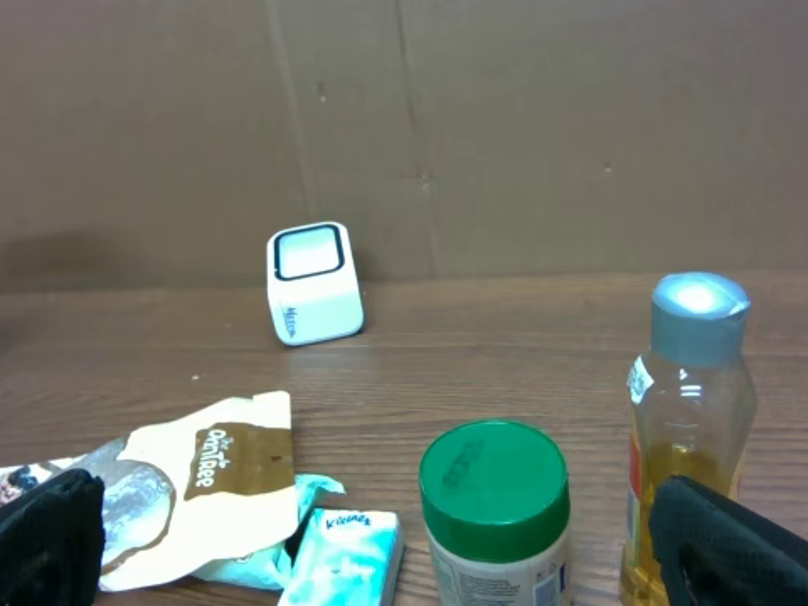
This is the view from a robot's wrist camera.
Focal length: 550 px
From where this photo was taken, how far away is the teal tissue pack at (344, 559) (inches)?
That's 11 inches.
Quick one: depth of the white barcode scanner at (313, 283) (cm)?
I'd estimate 54 centimeters.
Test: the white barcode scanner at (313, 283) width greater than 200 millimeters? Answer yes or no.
no
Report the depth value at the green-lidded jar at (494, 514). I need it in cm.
Roughly 22 centimeters from the viewpoint.
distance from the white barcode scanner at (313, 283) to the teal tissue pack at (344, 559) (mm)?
Best guess: 305 millimeters.
